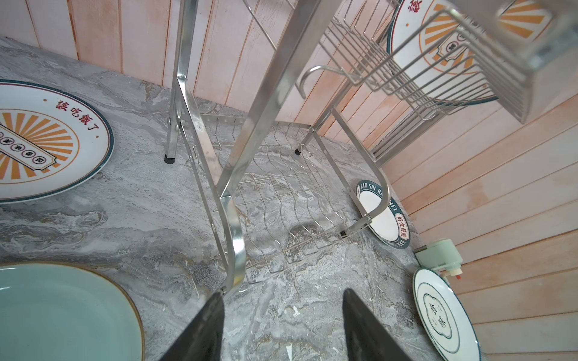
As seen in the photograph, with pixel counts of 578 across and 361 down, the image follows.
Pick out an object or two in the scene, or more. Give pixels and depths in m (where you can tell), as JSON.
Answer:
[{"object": "lettered plate", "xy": [381, 218]}, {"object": "pale green plate", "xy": [62, 312], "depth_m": 0.200}]

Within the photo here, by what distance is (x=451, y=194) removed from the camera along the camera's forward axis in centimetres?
64.2

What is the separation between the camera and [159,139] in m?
0.358

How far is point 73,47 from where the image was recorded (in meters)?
0.368

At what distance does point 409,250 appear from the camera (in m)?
0.571

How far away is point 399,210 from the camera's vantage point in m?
0.618

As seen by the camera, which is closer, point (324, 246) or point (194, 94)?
point (324, 246)

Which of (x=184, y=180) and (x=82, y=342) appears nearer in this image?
(x=82, y=342)

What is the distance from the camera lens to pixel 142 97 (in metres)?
0.389

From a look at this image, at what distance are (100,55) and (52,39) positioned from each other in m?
0.063

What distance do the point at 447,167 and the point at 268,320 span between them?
70.7cm

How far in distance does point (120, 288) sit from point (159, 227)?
8.4 centimetres

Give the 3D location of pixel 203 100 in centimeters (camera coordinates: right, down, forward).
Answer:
(-18.4, -18.6, 46.9)

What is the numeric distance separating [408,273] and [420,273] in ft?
0.086

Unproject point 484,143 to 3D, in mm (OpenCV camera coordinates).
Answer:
(587, -116, 590)

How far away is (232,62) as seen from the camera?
459 millimetres

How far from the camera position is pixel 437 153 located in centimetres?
68.6

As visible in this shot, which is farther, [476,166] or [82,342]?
[476,166]
